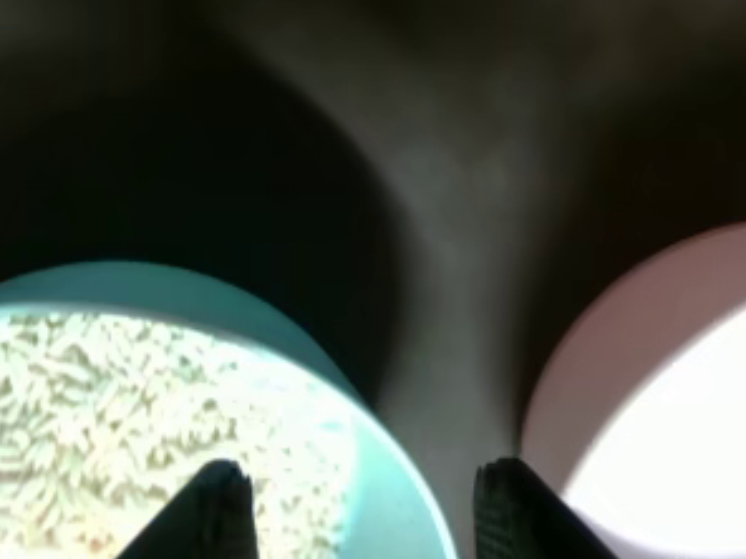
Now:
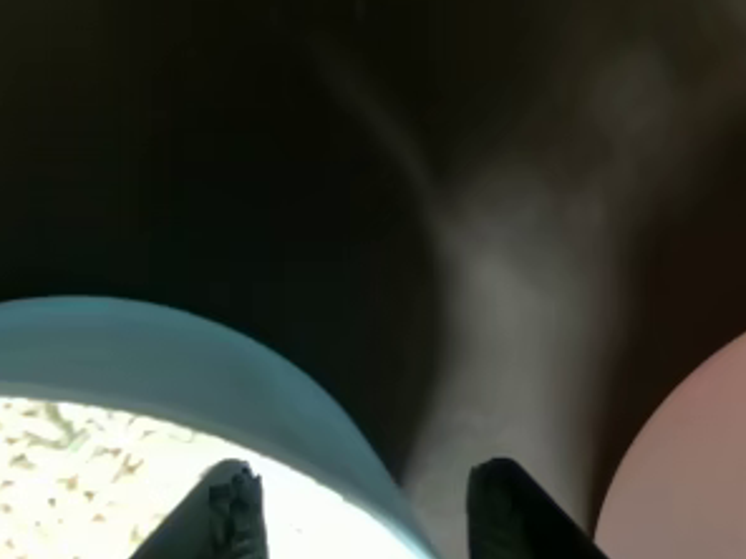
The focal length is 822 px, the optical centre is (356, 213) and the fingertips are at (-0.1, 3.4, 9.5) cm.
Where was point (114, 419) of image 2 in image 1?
[131, 362]
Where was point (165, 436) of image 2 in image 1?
[172, 375]
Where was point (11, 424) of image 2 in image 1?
[51, 369]
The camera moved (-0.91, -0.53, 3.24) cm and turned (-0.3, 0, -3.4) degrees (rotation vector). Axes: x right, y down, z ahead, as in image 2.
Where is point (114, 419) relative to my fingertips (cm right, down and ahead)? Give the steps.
Match in image 1: (131, 362)
Lens distortion: small
Corrected for the turn = (131, 362) rotated by (0.3, 0, 3.4) degrees = (123, 344)
Shift in y = 344 - 419 = -75 px
Pixels from centre = 344 - 213 = 131 px
Depth = (focal length * move down - pixels from centre * move ahead) / shift = (822 * (-0.53) - 131 * 3.24) / (-75) = (-435.66 - 424.44) / (-75) = -860.1 / (-75) = 11.5 cm
Right of the camera = (x - centre x) * depth / focal length = (114 - 356) * 11.5 / 822 = -3.4 cm
Down from the camera = (y - centre y) * depth / focal length = (419 - 213) * 11.5 / 822 = 2.9 cm
From the fingertips = (right, down, depth) - fingertips = (-3.4, 2.9, 11.5) - (-0.1, 3.4, 9.5) = (-3.3, -0.5, 2.0) cm
If I closed now, would that point be between the fingertips? no
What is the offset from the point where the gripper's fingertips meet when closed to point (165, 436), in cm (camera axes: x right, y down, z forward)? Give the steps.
Match in image 1: (172, 375)
Lens distortion: small
Corrected for the turn = (172, 375) rotated by (0.3, 0, 3.4) degrees = (163, 359)
Shift in y = 359 - 436 = -77 px
Pixels from centre = 359 - 213 = 146 px
Depth = (focal length * move down - pixels from centre * move ahead) / shift = (822 * (-0.53) - 146 * 3.24) / (-77) = (-435.66 - 473.04) / (-77) = -908.7 / (-77) = 11.8 cm
Right of the camera = (x - centre x) * depth / focal length = (165 - 356) * 11.8 / 822 = -2.7 cm
Down from the camera = (y - centre y) * depth / focal length = (436 - 213) * 11.8 / 822 = 3.2 cm
From the fingertips = (right, down, depth) - fingertips = (-2.7, 3.2, 11.8) - (-0.1, 3.4, 9.5) = (-2.6, -0.2, 2.3) cm
If I closed now, would that point be between the fingertips? no
